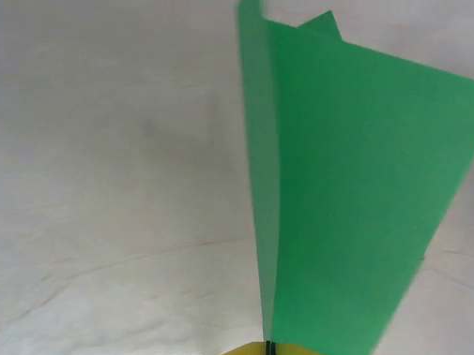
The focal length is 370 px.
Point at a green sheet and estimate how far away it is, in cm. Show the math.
Position in the image: (364, 137)
Edges: (262, 299), (372, 51)
Size in the image = sqrt((372 - 262)^2 + (299 - 51)^2) = 271 px
True size ≈ 16.7 cm
Distance = focal length * true size / size in the image = 370 * 16.7 / 271 = 22.8 cm
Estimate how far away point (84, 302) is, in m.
0.177
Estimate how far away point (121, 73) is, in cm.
17.1
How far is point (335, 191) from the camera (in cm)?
22.8
